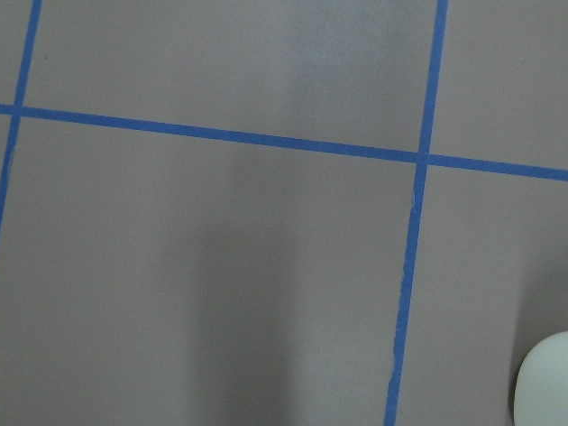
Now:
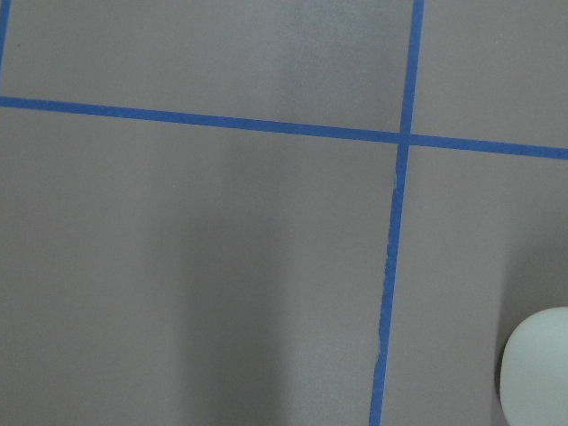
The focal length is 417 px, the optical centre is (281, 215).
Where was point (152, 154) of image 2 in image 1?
[173, 168]
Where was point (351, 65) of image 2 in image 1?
[371, 84]
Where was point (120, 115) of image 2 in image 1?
[143, 129]
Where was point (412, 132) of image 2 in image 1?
[431, 152]
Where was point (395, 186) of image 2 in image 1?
[412, 205]
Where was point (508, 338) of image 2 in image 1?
[524, 359]
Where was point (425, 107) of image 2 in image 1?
[444, 128]
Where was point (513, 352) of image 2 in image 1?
[528, 374]
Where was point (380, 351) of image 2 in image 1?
[395, 369]
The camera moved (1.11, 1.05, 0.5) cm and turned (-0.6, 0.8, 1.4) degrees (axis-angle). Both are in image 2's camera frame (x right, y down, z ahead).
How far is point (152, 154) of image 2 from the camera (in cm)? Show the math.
Same point in image 1: (173, 168)
Lens distortion: small
Corrected for the turn = (173, 168) rotated by (0.6, -0.8, -1.4) degrees = (165, 166)
Disparity in x = 165 - 152 = 13 px
Pixels from centre = 165 - 281 = -116 px
Depth = (focal length · move right - pixels from centre · move ahead) / disparity = (417 · 1.11 - (-116) · 0.5) / 13 = (462.87 - (-58)) / 13 = 520.87 / 13 = 40.1 cm
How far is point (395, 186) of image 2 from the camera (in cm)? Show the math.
Same point in image 1: (412, 205)
Lens distortion: small
Corrected for the turn = (412, 205) rotated by (0.6, -0.8, -1.4) degrees = (405, 198)
Disparity in y = 198 - 186 = 12 px
Pixels from centre = 198 - 215 = -17 px
Depth = (focal length · move down - pixels from centre · move ahead) / disparity = (417 · 1.05 - (-17) · 0.5) / 12 = (437.85 - (-8.5)) / 12 = 446.35 / 12 = 37.2 cm
